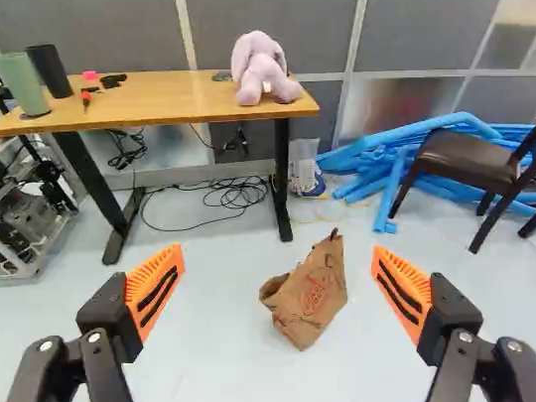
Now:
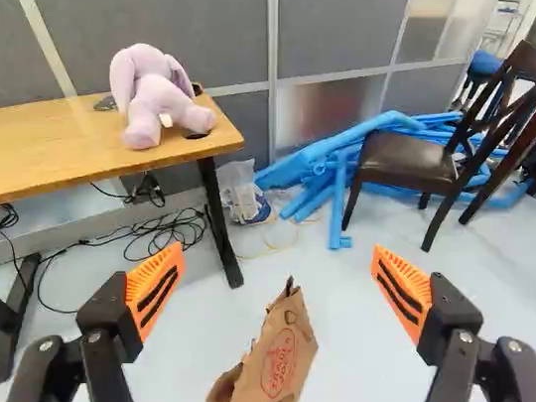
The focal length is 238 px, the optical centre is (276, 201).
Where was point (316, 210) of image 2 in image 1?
[367, 197]
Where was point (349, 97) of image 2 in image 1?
[422, 97]
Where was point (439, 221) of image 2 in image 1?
[489, 226]
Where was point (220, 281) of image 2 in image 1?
[273, 234]
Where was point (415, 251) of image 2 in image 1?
[461, 251]
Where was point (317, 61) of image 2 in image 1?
[394, 58]
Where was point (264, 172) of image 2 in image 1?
[325, 155]
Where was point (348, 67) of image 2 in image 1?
[425, 67]
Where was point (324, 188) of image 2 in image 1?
[378, 179]
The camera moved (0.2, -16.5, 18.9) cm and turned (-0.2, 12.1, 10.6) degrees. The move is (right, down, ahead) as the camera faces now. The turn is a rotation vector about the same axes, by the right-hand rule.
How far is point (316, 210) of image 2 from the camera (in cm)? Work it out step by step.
Same point in image 1: (367, 197)
Lens distortion: small
Without the rotation = (367, 197) rotated by (0.2, -12.1, -10.6) degrees = (311, 185)
Shift in y = 185 − 210 = -25 px
Pixels from centre = 185 − 201 = -16 px
Depth = (focal length × move down − pixels from centre × move ahead) / shift = (238 × (-16.5) − (-16) × 18.9) / (-25) = (-3927 − (-302.4)) / (-25) = -3624.6 / (-25) = 145.0 cm
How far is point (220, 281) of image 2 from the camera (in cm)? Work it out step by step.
Same point in image 1: (273, 234)
Lens distortion: small
Without the rotation = (273, 234) rotated by (0.2, -12.1, -10.6) degrees = (228, 239)
Shift in y = 239 − 281 = -42 px
Pixels from centre = 239 − 201 = 38 px
Depth = (focal length × move down − pixels from centre × move ahead) / shift = (238 × (-16.5) − 38 × 18.9) / (-42) = (-3927 − 718.2) / (-42) = -4645.2 / (-42) = 110.6 cm
